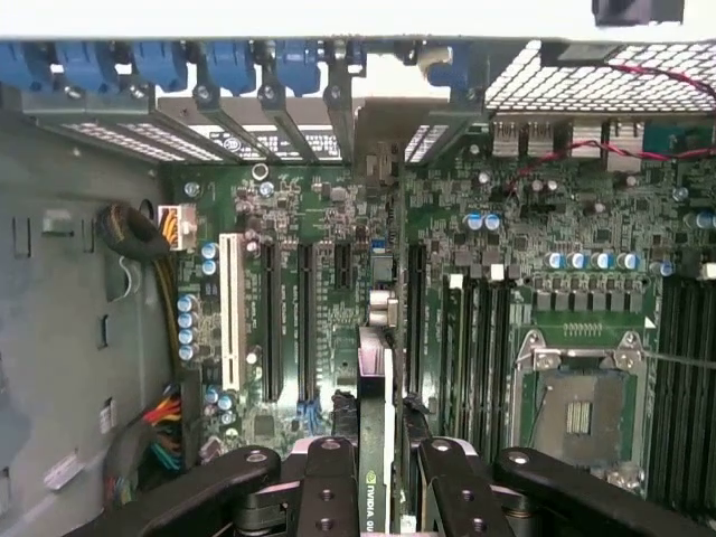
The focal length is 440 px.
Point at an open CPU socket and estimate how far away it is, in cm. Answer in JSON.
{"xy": [576, 408], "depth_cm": 25.2}
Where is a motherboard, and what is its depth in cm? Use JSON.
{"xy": [559, 281], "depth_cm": 24.5}
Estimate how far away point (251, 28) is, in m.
0.09
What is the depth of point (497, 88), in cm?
17.2
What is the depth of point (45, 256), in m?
0.16
